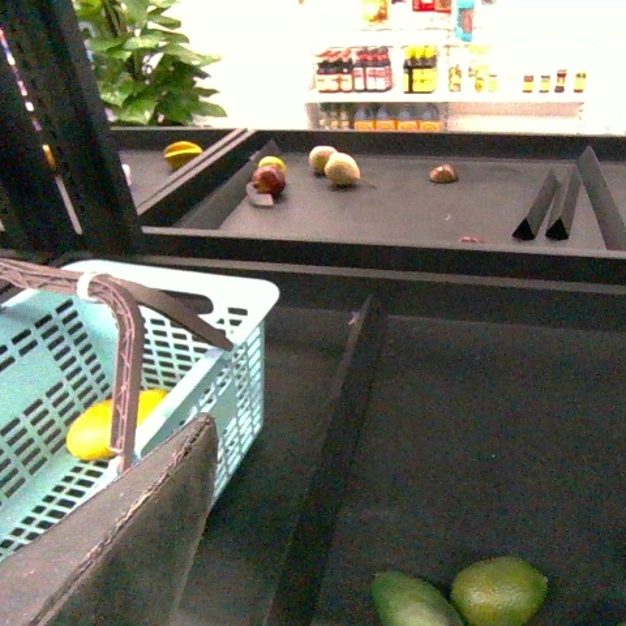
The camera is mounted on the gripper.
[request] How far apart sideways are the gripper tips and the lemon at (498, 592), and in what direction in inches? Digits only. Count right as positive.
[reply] 3.3
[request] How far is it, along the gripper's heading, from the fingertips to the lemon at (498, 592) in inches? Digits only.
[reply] 7.1
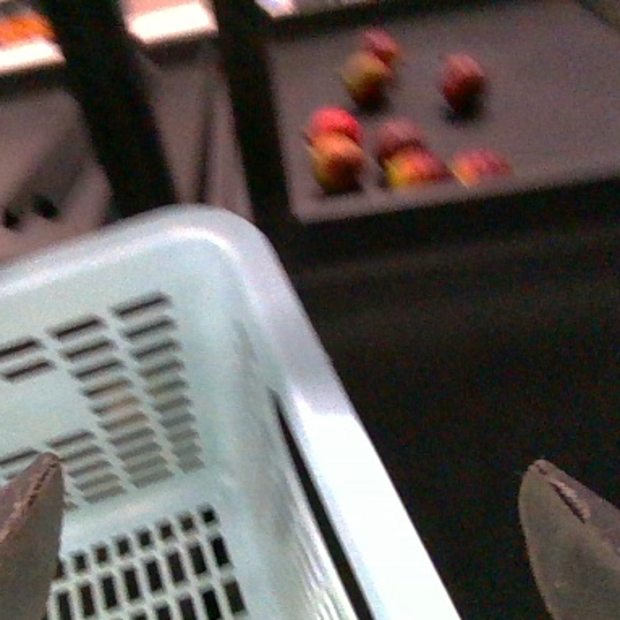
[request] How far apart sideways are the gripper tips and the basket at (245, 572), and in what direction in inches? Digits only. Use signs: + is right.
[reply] -0.2
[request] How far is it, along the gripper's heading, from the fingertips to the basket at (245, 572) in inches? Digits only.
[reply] 7.2
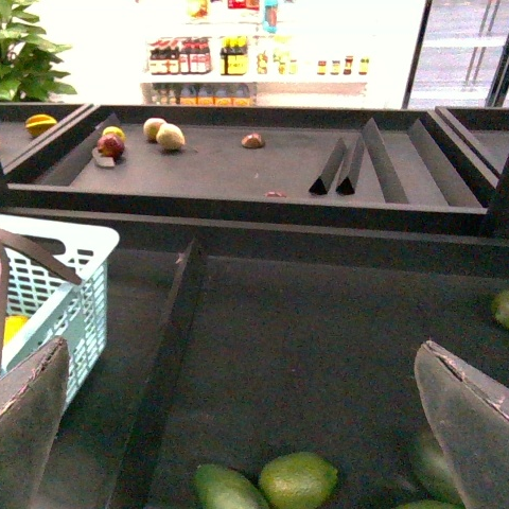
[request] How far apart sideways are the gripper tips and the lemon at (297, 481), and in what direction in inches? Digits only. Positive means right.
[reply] 3.3
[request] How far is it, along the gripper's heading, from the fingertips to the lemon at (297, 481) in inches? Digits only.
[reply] 7.1
